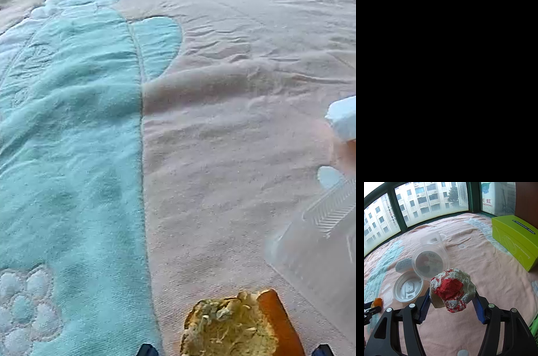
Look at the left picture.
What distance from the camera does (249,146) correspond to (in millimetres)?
198

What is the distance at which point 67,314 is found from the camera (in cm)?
12.8

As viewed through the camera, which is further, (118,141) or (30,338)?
(118,141)

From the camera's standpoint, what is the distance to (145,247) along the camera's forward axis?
15.0 cm

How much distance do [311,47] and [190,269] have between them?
0.259 meters

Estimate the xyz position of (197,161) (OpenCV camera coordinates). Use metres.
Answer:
(0.010, -0.009, 0.187)

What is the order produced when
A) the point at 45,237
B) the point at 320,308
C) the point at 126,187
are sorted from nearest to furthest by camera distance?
the point at 320,308 < the point at 45,237 < the point at 126,187

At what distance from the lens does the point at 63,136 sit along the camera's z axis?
198 mm

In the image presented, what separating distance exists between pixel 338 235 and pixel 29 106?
197mm

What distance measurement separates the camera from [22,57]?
0.271 meters

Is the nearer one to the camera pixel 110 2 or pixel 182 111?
pixel 182 111

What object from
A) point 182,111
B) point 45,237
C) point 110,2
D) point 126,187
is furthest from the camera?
point 110,2

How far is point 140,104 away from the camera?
8.56 inches

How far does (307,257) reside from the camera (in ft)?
0.439

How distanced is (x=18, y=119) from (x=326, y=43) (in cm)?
28.6

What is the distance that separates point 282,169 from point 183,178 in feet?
0.179

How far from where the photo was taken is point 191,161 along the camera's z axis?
0.186m

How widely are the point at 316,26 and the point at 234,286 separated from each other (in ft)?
1.074

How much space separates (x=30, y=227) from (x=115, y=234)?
42 mm

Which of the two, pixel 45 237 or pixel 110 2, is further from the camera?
pixel 110 2

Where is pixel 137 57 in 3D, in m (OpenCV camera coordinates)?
(-0.033, -0.095, 0.265)

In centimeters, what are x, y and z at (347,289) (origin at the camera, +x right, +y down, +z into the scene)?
(6.6, 4.2, 12.2)

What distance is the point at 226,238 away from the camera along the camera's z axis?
0.506 ft
